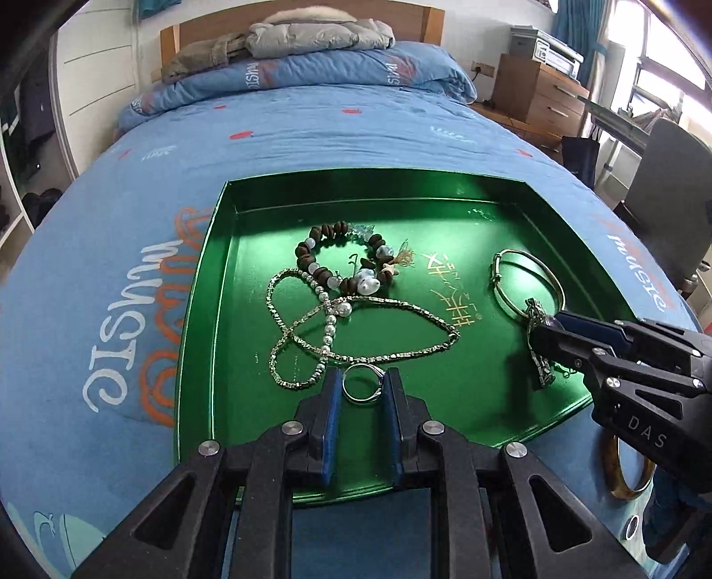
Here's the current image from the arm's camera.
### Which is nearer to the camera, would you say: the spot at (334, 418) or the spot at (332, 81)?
That would be the spot at (334, 418).

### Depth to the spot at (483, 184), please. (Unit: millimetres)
Depth: 238 mm.

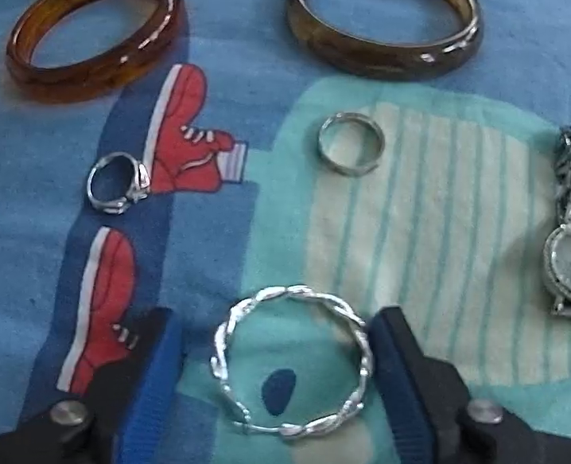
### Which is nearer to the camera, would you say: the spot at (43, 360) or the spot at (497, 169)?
That would be the spot at (43, 360).

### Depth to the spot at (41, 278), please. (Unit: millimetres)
Depth: 124 mm.

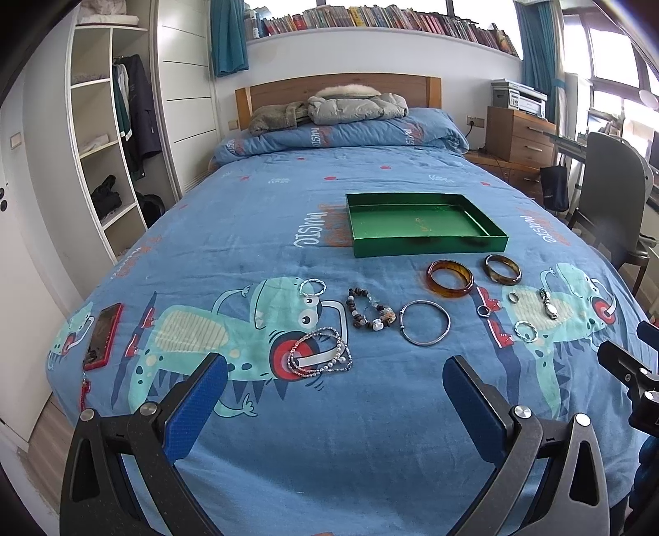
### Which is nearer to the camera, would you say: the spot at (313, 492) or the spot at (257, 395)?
That would be the spot at (313, 492).

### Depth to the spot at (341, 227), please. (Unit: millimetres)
Depth: 504 mm.

